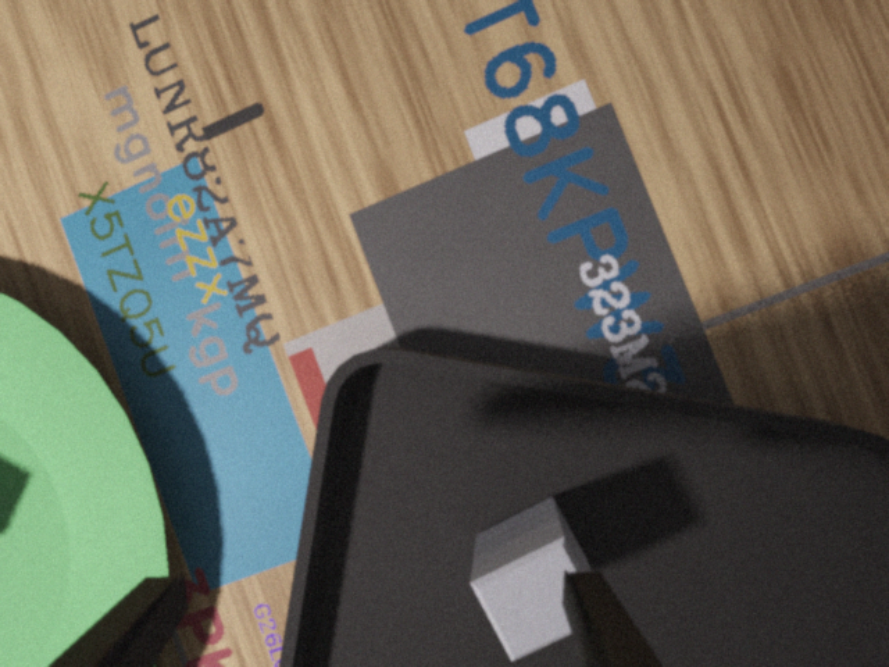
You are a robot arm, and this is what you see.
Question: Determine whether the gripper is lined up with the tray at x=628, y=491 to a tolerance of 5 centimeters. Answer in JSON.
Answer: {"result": false}

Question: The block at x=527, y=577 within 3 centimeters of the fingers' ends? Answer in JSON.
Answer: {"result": false}

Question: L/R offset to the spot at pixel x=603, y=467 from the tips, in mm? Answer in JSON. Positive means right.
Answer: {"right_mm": 66}

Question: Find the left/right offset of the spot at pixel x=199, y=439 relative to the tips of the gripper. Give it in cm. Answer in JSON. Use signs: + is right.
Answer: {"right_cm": -7.1}

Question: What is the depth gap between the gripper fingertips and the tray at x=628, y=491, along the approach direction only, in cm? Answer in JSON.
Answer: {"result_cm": 5.4}

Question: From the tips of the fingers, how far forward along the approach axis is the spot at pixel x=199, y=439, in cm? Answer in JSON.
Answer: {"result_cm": 7.7}

